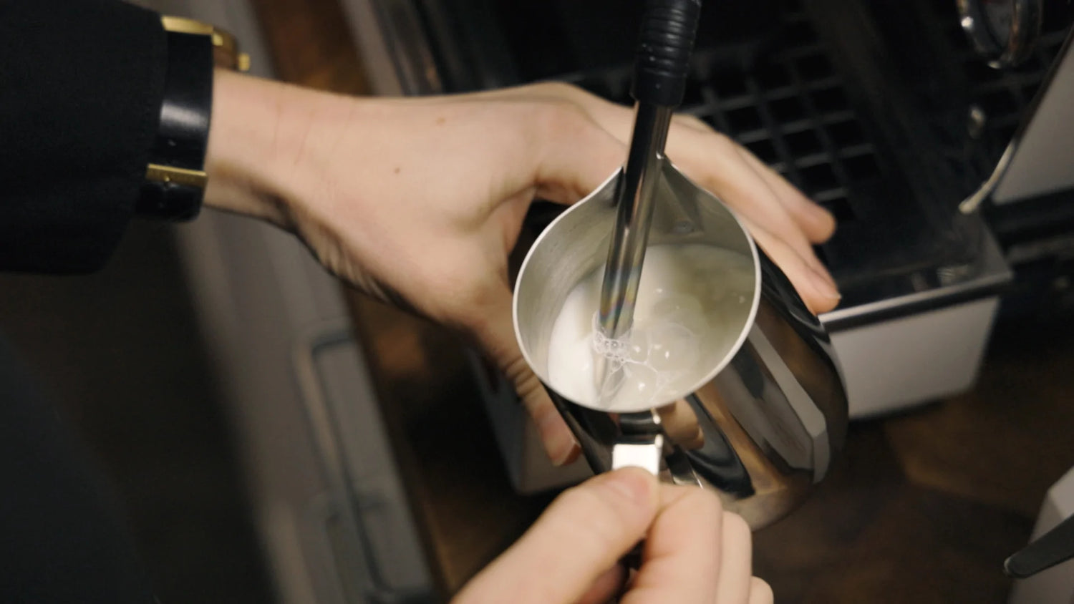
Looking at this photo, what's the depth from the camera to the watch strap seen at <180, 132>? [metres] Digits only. 0.495
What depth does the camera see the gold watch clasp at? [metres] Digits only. 0.511
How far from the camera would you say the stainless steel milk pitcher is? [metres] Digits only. 0.379
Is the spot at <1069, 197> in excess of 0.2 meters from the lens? yes
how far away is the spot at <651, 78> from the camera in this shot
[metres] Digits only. 0.347
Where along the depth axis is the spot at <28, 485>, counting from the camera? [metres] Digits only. 0.467
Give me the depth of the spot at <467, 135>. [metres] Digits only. 0.481
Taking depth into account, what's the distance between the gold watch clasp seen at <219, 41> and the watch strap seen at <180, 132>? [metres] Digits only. 0.039
